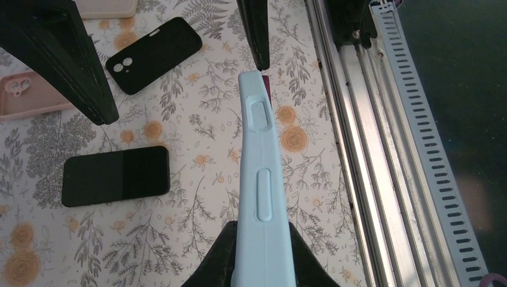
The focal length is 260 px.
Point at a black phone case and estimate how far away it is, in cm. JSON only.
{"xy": [171, 43], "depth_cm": 42.9}
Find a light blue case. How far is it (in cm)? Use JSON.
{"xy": [265, 262], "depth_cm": 6.0}
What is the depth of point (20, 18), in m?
0.10
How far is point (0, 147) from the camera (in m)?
0.38
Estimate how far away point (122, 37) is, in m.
0.44
